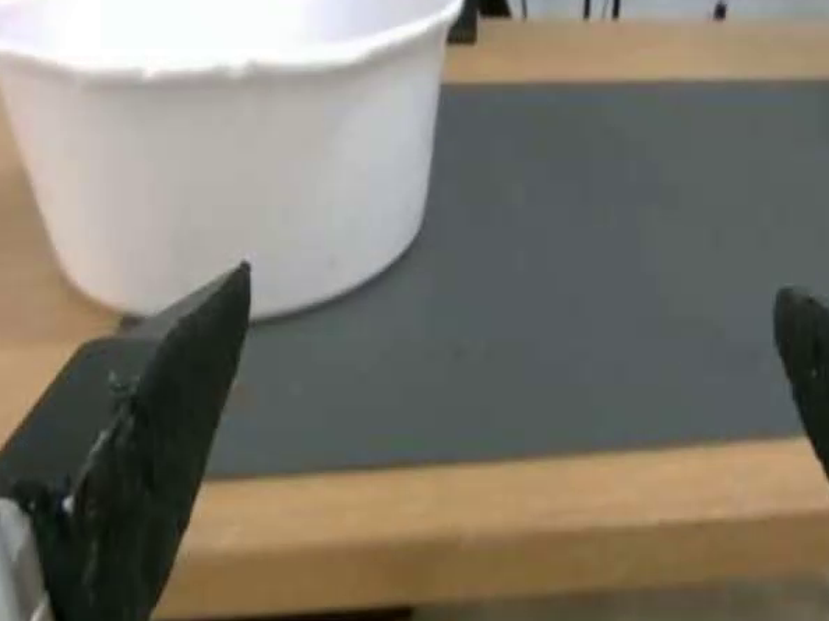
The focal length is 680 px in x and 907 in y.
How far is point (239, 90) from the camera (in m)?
0.255
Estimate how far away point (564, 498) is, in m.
0.229
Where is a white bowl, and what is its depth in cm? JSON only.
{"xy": [214, 115], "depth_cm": 25.9}
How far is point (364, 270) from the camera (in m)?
0.326
